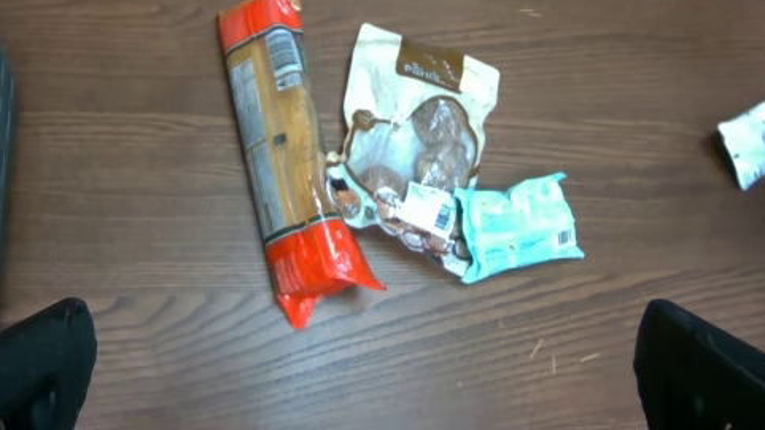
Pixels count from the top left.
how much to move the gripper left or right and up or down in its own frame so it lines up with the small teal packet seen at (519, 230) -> right by 5.6 in, then down by 7.7 in
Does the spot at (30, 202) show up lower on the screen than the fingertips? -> no
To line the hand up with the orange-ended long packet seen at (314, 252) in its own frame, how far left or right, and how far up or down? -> left by 1.3 in, then down by 6.8 in
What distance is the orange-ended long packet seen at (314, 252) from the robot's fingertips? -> 11.8 in
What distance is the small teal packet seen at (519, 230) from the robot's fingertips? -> 15.4 in
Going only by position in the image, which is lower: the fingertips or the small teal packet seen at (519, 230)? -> the fingertips
